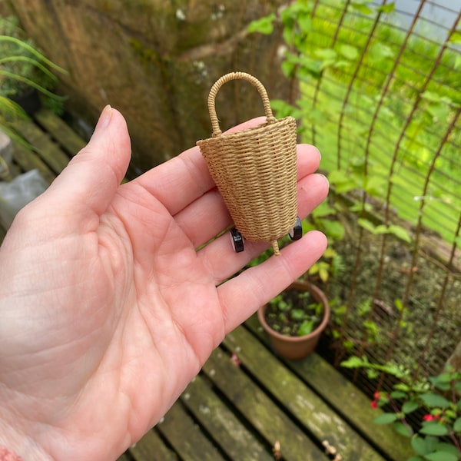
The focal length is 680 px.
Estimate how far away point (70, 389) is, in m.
0.289
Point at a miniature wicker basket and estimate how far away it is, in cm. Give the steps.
Location: (255, 169)
Endpoints: (232, 72), (275, 253)
Size in pixels = √((275 − 232)² + (253 − 72)²) = 186 px
True size ≈ 8.2 cm
Depth = focal length × true size ÷ size in pixels = 680 × 8.2 ÷ 186 = 30.0 cm
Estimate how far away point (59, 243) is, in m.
0.285
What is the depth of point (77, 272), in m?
0.288
